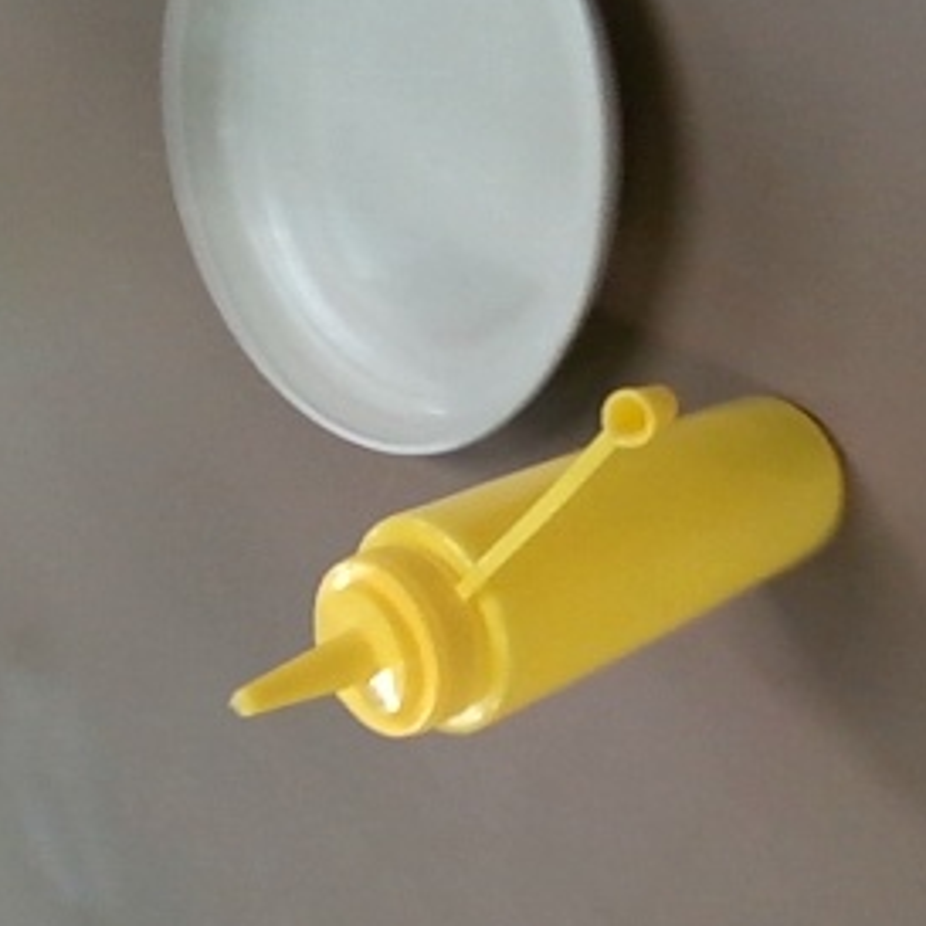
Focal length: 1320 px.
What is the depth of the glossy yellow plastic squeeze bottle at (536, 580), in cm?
29.1
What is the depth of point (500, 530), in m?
0.27
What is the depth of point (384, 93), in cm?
43.7
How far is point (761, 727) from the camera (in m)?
0.40
